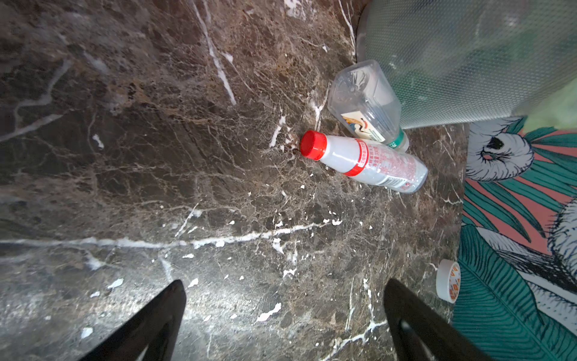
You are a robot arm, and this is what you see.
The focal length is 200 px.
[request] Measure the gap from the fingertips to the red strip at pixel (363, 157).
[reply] 19.3 cm
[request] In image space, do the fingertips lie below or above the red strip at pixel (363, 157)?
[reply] below
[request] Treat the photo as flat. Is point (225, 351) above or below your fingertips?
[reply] below
